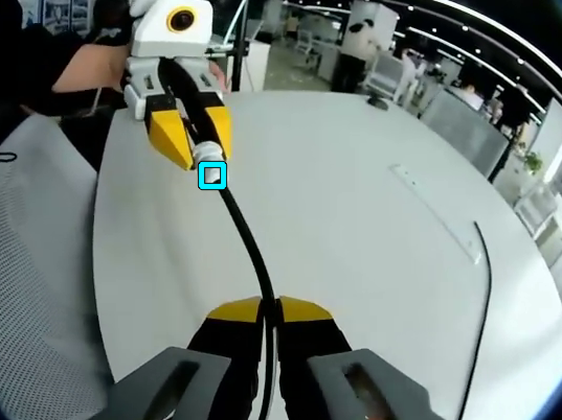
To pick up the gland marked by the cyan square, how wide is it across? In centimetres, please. About 2.1cm.
